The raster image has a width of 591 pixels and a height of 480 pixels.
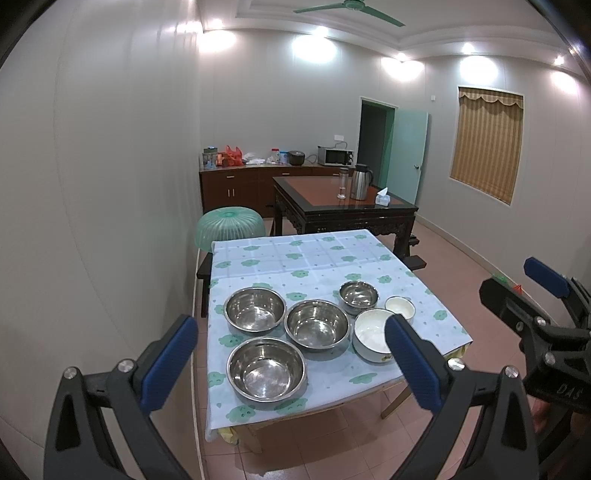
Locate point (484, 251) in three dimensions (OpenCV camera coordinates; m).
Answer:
(2.674, 0.116, 2.425)

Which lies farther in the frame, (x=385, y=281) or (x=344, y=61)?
(x=344, y=61)

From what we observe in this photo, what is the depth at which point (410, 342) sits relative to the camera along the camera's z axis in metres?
0.083

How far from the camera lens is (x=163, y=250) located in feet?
3.270

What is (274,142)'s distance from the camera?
10.633ft

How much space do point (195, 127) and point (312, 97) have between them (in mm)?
1845

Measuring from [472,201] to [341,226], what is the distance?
8.362ft

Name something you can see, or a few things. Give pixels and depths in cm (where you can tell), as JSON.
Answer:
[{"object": "green mesh food cover", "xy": [230, 227]}, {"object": "small table", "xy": [282, 254], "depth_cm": 97.5}, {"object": "smaller steel bowl", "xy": [359, 295], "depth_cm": 71.3}, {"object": "small white bowl", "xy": [399, 307]}, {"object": "large white enamel bowl", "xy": [372, 334], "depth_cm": 60.2}, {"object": "dark wooden table", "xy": [342, 209], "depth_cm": 144.4}]

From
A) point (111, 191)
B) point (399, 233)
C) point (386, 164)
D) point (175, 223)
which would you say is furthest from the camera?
point (386, 164)

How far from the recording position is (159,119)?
924 millimetres

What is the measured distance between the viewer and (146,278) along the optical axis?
72.5cm

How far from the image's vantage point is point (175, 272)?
1169 millimetres

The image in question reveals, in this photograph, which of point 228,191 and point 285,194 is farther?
point 228,191

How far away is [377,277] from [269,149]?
9.638 ft

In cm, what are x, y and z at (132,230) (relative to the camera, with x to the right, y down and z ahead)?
(-55.8, -3.8, 64.5)

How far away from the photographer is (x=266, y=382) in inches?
18.00

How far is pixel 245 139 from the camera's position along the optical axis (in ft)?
10.129

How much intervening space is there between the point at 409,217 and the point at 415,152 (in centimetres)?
246.7
